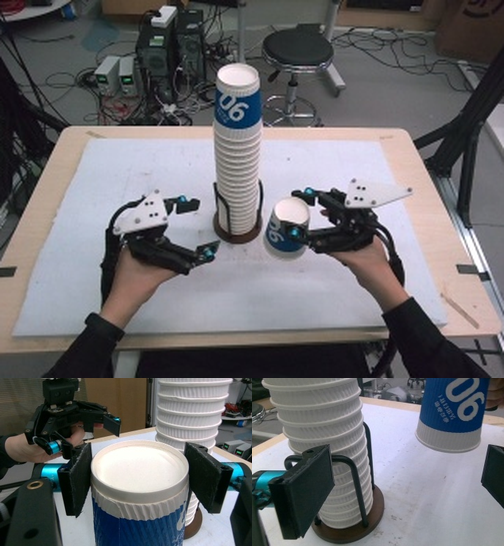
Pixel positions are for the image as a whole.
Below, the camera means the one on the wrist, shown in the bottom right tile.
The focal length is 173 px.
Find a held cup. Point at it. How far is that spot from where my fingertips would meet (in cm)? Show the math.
Where the fingertips would meet: at (407, 453), depth ≈ 11.2 cm
Held cup: at (453, 403), depth ≈ 16.2 cm
Ahead = object depth - fingertip depth = 16.2 - 11.2 = 5.0 cm
Right of the fingertips ≈ 4.8 cm
Down from the fingertips ≈ -4.6 cm
Straight-line distance = sqrt(ahead^2 + right^2 + down^2) = sqrt(5.0^2 + 4.8^2 + (-4.6)^2) = 8.3 cm
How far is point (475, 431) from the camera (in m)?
0.17
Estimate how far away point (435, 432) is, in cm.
18.1
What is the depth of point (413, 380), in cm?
304.6
